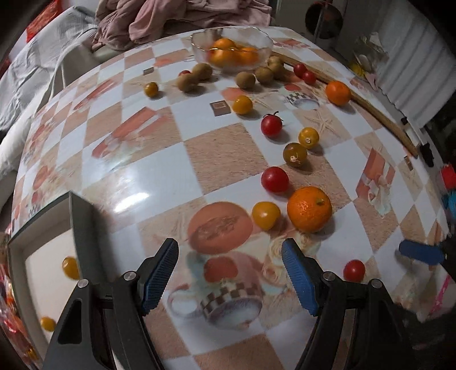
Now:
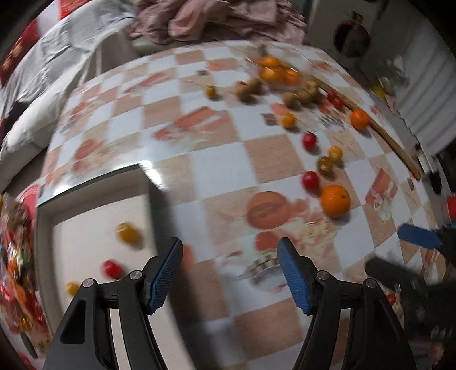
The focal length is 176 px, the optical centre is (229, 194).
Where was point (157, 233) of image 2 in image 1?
[101, 265]
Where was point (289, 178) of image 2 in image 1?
[246, 179]
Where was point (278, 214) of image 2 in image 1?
[233, 232]
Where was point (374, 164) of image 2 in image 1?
[362, 145]
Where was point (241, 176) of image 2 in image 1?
[181, 187]
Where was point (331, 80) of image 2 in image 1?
[299, 55]
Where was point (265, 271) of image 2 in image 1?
[222, 306]
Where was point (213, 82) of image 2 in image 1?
[157, 79]
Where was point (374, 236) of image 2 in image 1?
[372, 238]
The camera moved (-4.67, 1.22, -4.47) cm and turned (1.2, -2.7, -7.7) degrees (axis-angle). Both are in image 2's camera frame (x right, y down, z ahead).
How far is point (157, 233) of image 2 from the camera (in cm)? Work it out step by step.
In image 1: (101, 265)
Lens distortion: too large to triangulate
Depth by eye ~ 17.1 cm
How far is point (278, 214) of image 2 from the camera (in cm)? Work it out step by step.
In image 1: (233, 232)
Lens distortion: small
Without the rotation = (233, 232) rotated by (-1.2, 2.7, 7.7) degrees = (236, 237)
Disparity in x = 236 - 278 = -42 px
Pixels from centre = 236 - 229 = 7 px
Depth = (focal length * move right - pixels from centre * move ahead) / disparity = (176 * (-4.67) - 7 * (-4.47)) / (-42) = (-821.92 - (-31.29)) / (-42) = -790.63 / (-42) = 18.8 cm
